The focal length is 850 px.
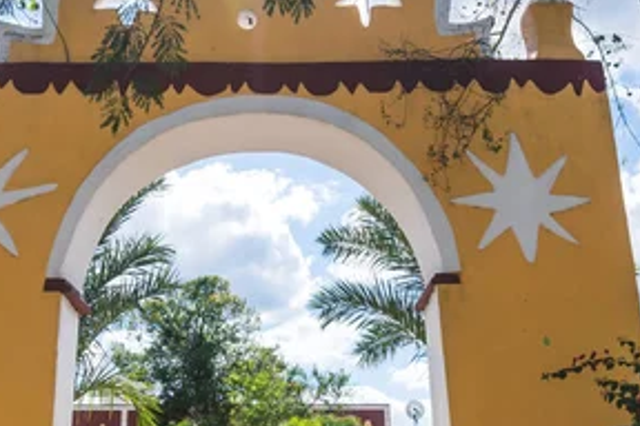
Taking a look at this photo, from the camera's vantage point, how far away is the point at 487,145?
6.01m

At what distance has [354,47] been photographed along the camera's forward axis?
6.31 m

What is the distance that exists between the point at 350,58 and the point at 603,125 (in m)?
1.85

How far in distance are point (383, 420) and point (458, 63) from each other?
2987 centimetres

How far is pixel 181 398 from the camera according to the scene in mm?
24188

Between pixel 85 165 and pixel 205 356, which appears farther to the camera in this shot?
pixel 205 356

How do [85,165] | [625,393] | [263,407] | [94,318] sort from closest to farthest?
[625,393] → [85,165] → [94,318] → [263,407]

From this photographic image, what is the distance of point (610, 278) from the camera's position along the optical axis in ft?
19.0

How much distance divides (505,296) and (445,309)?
0.41m

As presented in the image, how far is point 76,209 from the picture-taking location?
224 inches

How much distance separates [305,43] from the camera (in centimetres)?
630

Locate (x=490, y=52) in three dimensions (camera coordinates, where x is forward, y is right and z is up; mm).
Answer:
(5992, 1163, 1115)

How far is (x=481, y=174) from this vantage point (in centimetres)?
595

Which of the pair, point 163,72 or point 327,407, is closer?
point 163,72

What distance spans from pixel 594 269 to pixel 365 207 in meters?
5.22

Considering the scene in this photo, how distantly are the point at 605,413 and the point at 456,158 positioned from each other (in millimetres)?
1892

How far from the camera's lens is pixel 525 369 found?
5.54 m

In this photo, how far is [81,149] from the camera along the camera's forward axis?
5830mm

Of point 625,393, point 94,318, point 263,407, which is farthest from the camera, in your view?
point 263,407

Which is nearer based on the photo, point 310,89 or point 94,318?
point 310,89

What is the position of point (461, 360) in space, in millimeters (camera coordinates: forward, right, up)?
(5554, 893, -944)

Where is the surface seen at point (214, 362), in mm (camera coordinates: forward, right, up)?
(24527, -3079, -4344)

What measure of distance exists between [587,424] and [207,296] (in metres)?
20.4
